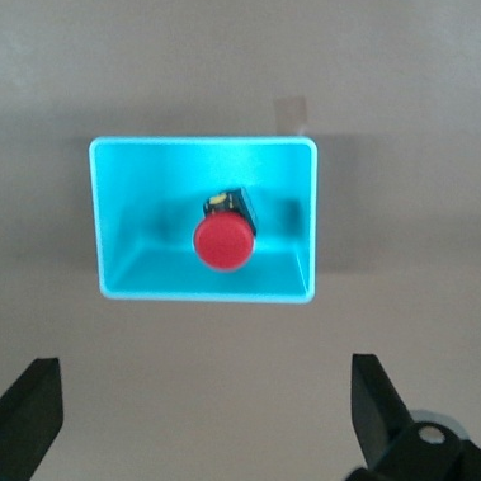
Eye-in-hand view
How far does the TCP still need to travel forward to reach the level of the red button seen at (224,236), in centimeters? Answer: 14
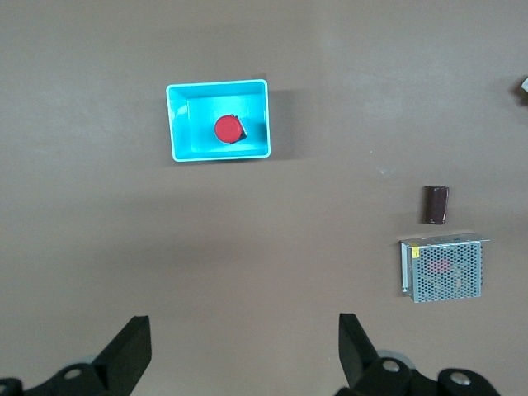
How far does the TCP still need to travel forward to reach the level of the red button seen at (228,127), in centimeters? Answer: 29
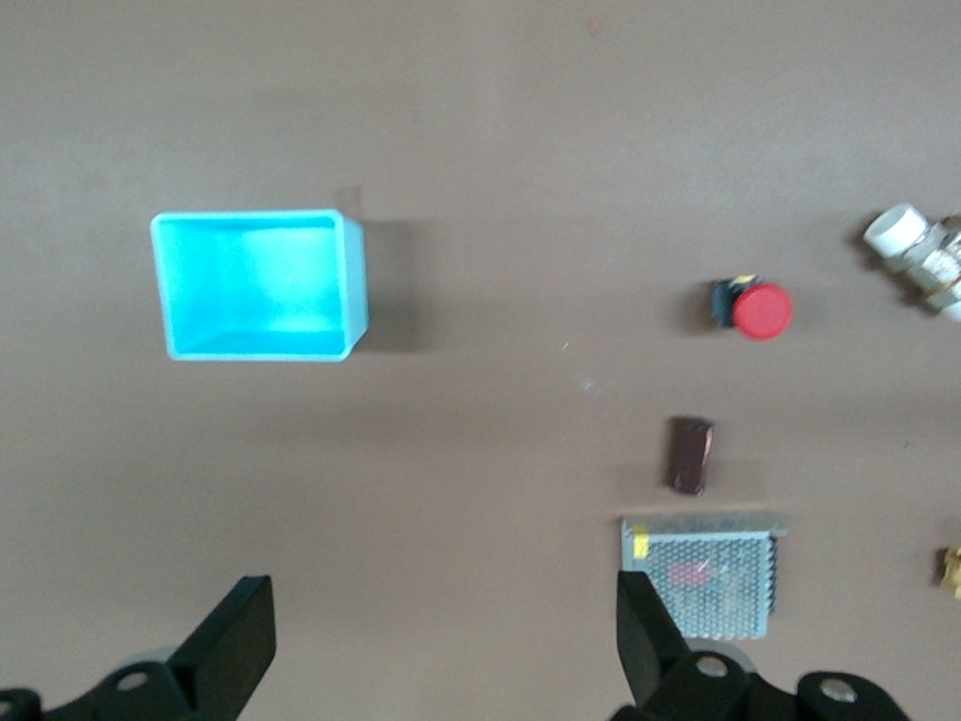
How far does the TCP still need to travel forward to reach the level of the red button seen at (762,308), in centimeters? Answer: 24
